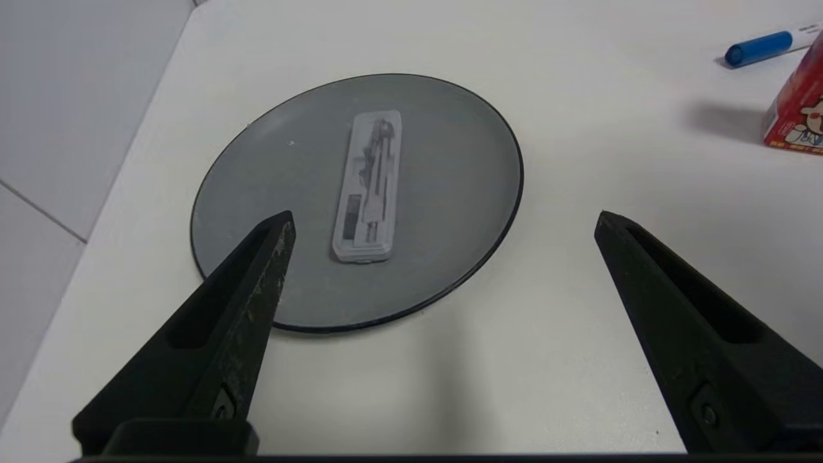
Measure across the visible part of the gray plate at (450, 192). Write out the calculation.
True size ≈ 21.8 cm
Edge pixels: (192, 255), (520, 151)
Apparent size = sqrt((520 - 192)^2 + (255 - 151)^2) = 344 px
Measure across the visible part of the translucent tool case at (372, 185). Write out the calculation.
True size ≈ 3.8 cm
Edge pixels: (342, 182), (396, 189)
Apparent size = sqrt((396 - 342)^2 + (189 - 182)^2) = 54 px
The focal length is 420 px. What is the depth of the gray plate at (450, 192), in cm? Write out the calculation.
Depth = focal length * true size / apparent size = 420 * 21.8 / 344 = 26.6 cm
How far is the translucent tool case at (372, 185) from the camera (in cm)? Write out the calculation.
Depth = focal length * true size / apparent size = 420 * 3.8 / 54 = 29.6 cm
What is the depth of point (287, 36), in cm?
45.9
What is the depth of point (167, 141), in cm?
38.1
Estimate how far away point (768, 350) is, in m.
0.072
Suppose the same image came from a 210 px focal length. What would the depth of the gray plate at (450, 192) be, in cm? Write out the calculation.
Depth = focal length * true size / apparent size = 210 * 21.8 / 344 = 13.3 cm
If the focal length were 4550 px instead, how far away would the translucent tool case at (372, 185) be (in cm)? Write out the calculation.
Depth = focal length * true size / apparent size = 4550 * 3.8 / 54 = 320.2 cm
